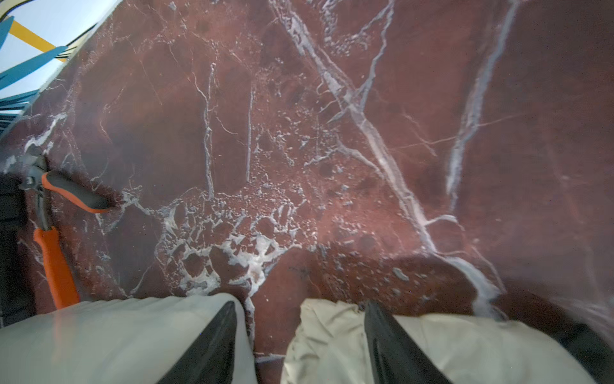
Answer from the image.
<question>Taking depth into account, what's the distance between the surface at x=63, y=74 and the surface at x=216, y=212? Round it. Answer in a sentence.</question>
<answer>The estimated distance from the surface at x=216, y=212 to the surface at x=63, y=74 is 27 centimetres.</answer>
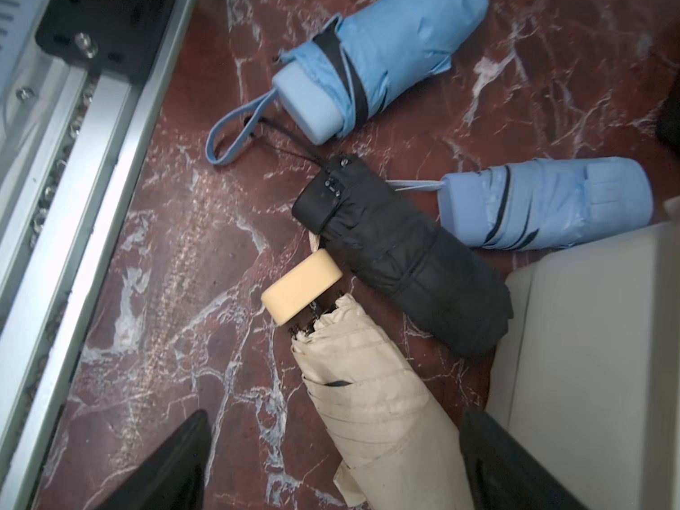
<question>Taking depth into account, what's the distance between the surface at x=637, y=109 and the surface at x=242, y=86? Round it. Answer in a sentence.</question>
<answer>The estimated distance from the surface at x=242, y=86 to the surface at x=637, y=109 is 37 centimetres.</answer>
